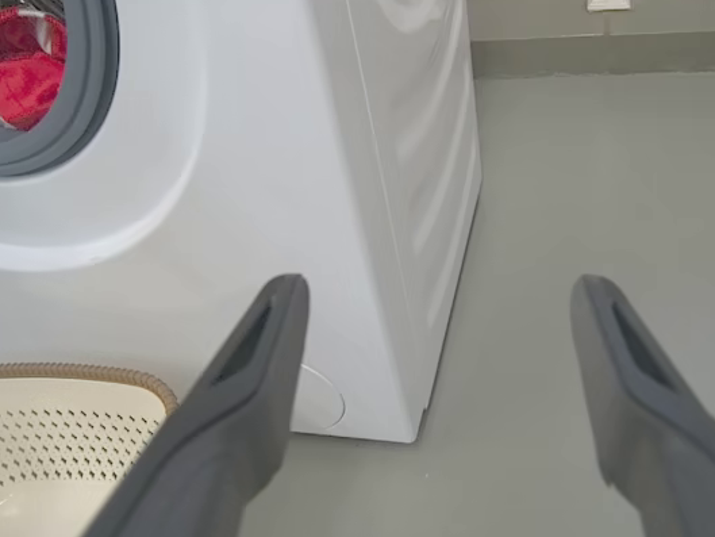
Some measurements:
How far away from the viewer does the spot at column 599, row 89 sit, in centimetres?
approx. 96.5 cm
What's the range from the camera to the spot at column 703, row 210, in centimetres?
approx. 72.6 cm
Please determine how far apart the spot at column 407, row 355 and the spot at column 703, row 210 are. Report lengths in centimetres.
approx. 42.8 cm
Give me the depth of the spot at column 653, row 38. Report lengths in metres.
approx. 0.919 m
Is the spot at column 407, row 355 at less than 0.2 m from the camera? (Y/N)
N
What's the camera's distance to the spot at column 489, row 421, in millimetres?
approx. 591 mm
